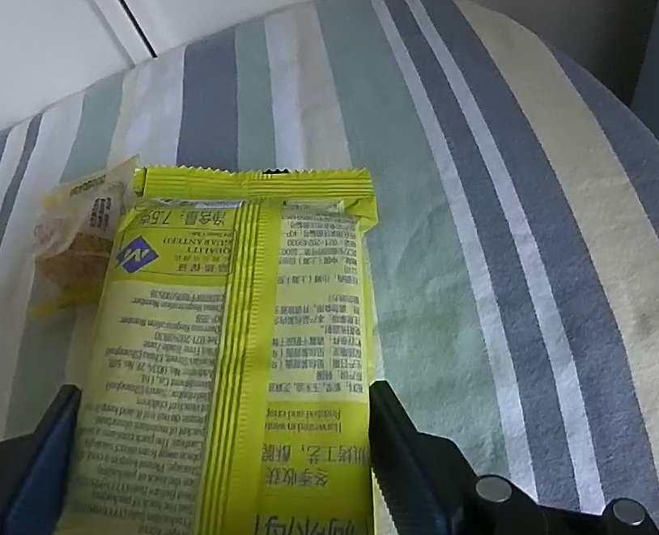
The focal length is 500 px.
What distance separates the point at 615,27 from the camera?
0.335 m

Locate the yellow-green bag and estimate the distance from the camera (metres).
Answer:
(235, 392), 0.103 metres

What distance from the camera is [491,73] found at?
214 mm

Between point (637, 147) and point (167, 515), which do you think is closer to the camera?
point (167, 515)

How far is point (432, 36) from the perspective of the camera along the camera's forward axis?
23.7 cm

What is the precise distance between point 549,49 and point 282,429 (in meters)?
0.219

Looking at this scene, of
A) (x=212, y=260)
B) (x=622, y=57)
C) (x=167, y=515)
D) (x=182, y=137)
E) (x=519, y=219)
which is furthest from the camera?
(x=622, y=57)

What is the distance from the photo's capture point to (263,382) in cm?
10.5

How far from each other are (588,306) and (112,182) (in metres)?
0.194

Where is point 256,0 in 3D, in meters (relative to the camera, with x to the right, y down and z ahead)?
(-0.039, -0.165, 0.275)

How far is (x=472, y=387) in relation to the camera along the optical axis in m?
0.143

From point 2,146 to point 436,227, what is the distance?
0.281m

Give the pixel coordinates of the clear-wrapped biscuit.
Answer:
(78, 239)

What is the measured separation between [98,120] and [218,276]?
0.662 feet

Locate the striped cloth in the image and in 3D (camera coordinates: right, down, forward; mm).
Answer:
(551, 255), at (78, -4, 161)

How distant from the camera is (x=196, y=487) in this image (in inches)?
3.56

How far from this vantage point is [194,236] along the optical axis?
120 millimetres

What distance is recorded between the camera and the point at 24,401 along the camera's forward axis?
17.0 cm

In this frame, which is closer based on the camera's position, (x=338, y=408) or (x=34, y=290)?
(x=338, y=408)

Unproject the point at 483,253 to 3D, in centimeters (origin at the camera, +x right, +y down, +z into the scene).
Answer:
(5.4, -0.5, 16.7)
